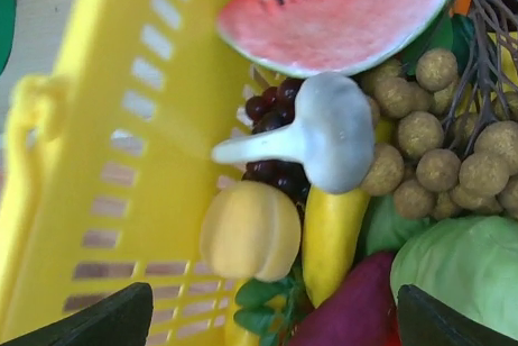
[request] Taking the gripper as zero, is the green cabbage's sideways error toward the camera's right or left?
[reply] Right.
[request] If a wiper moved leftward across the whole photo, which would it pass later, the yellow banana or the pale yellow round fruit located at (x=251, y=230)?
[reply] The pale yellow round fruit.
[request] If the green cabbage were removed, would the number of items to the left of the gripper, from the camera's view, go down?
[reply] No.
[request] Taking image rows numbered from the bottom, is the row of the white garlic bulb minus the row of the yellow banana negative or positive?
[reply] Positive.
[request] In a horizontally flipped copy of this photo, which side of the pale yellow round fruit located at (x=251, y=230) would the yellow banana be on: left or right?
[reply] Left.
